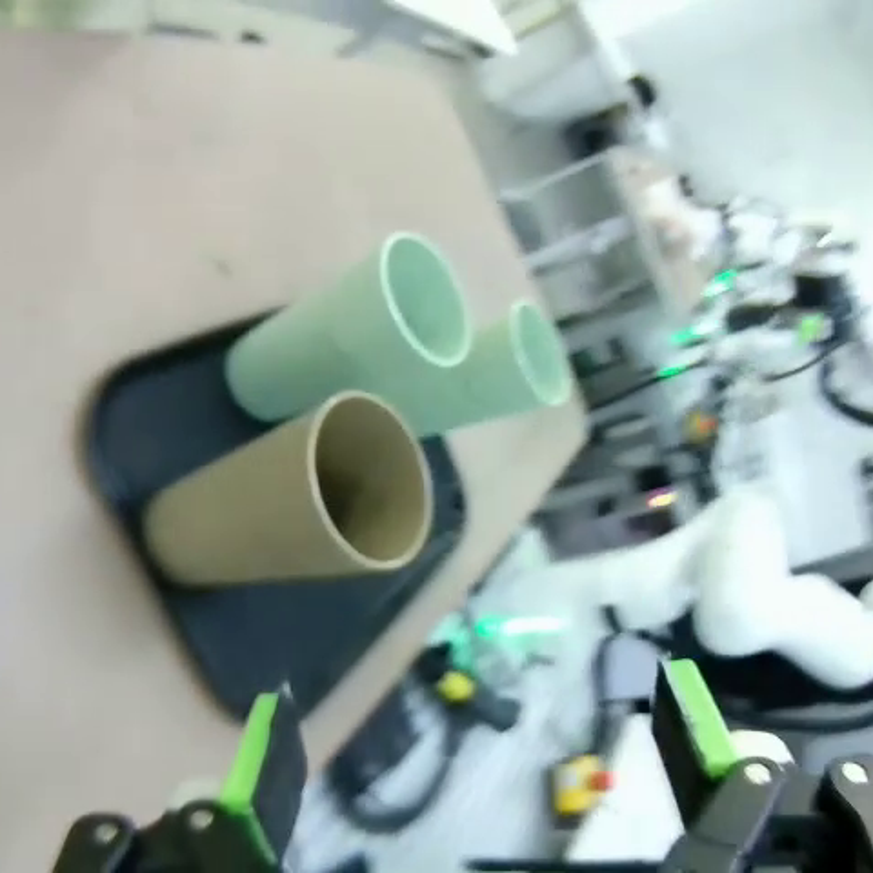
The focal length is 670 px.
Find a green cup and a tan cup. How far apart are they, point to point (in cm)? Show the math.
Green cup: pixel (390, 326), depth ≈ 37.5 cm
Tan cup: pixel (211, 526), depth ≈ 33.1 cm
Offset across the image ≈ 14.2 cm
Depth offset = 37.5 − 33.1 = 4.4 cm
Distance = √(offset across the image² + depth offset²) = √(14.2² + 4.4²) = 14.9 cm
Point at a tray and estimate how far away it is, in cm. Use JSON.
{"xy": [162, 417], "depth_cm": 40.2}
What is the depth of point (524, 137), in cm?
377.7
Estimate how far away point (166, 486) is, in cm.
39.3
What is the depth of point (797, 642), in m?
0.70
